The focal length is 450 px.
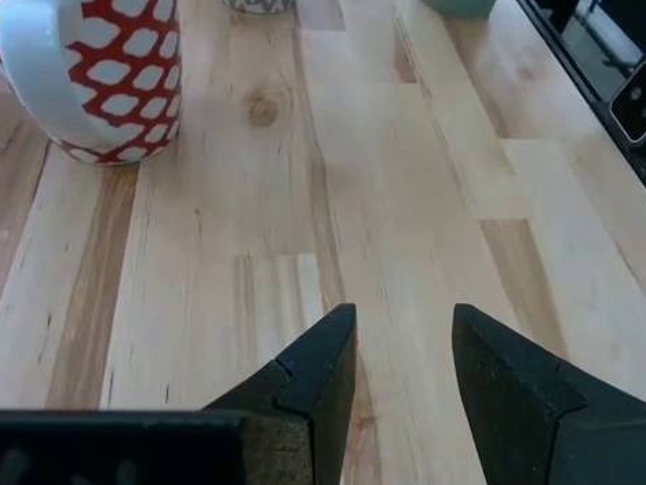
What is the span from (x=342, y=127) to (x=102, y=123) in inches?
5.23

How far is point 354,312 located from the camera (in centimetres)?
10.1

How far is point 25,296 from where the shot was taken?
7.71 inches

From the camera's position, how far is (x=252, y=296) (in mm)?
205

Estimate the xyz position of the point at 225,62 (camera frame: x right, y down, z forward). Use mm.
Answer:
(-65, -120, 308)

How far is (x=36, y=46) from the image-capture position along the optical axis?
0.505 feet

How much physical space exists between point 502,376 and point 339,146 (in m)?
0.214

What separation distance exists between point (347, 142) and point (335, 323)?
0.197 m

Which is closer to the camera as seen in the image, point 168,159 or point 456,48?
point 168,159

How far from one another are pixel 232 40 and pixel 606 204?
277mm

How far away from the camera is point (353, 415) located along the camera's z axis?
0.580 ft

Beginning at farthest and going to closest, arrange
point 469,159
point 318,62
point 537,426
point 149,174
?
point 318,62, point 469,159, point 149,174, point 537,426

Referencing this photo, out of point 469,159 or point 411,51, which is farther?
point 411,51

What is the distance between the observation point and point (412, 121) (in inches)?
11.48

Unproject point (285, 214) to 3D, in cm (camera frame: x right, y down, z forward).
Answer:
(-1.9, -1.5, 23.5)

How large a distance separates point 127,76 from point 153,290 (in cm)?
9.1

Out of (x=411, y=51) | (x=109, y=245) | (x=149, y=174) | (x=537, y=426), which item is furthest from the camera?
(x=411, y=51)

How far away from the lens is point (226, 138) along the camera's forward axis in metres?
0.264

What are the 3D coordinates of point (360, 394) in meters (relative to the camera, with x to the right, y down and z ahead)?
(0.016, 0.063, 0.182)

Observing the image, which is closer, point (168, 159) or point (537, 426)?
point (537, 426)

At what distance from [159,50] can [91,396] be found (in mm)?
145

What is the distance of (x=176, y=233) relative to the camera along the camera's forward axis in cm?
22.2

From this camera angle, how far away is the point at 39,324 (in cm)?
18.9
